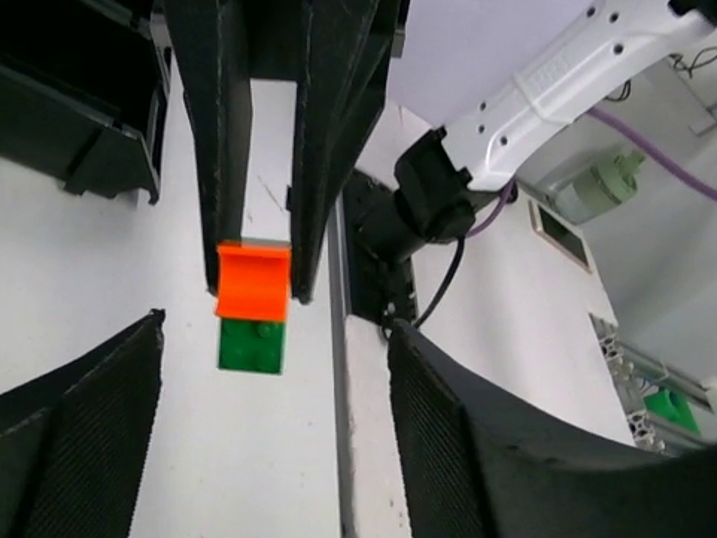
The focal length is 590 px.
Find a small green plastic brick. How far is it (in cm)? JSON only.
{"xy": [249, 345], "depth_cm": 13.9}
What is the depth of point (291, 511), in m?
0.404
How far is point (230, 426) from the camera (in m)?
0.409
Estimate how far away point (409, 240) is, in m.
0.570
